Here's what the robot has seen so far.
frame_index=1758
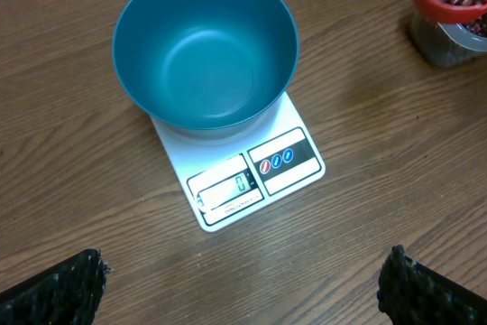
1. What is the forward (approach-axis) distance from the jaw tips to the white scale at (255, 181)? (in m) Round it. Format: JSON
{"result_m": 0.21}
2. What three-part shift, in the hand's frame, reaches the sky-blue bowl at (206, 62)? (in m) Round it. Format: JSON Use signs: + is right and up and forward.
{"right_m": -0.05, "up_m": 0.03, "forward_m": 0.27}
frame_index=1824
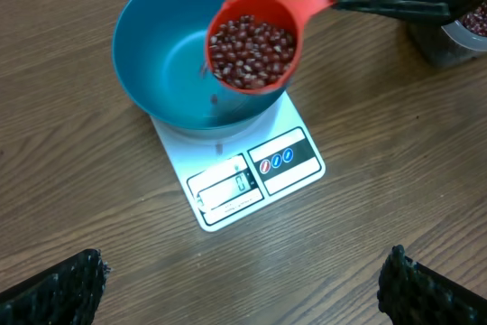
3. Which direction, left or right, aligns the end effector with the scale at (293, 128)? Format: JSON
{"result": "right"}
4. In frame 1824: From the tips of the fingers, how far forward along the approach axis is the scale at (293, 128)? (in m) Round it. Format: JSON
{"result_m": 0.24}
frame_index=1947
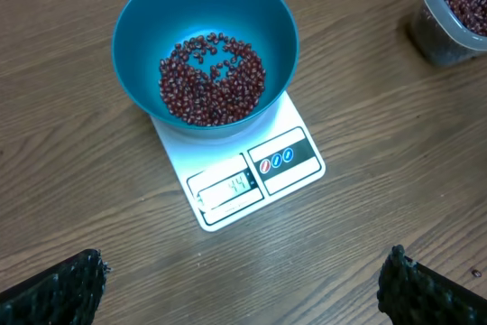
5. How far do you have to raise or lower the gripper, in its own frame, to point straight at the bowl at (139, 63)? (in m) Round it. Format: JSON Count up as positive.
{"up_m": 0.03}
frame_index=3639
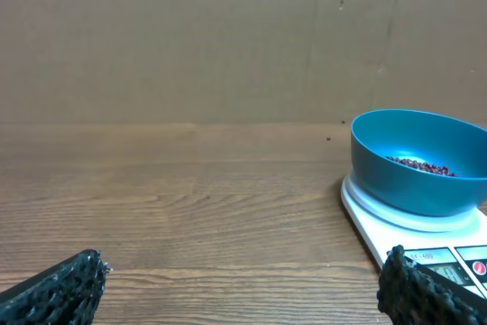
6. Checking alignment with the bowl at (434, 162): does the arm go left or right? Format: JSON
{"result": "right"}
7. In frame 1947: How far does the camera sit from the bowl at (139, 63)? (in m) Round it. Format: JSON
{"result_m": 0.29}
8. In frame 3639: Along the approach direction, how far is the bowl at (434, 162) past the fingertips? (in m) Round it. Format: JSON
{"result_m": 0.28}
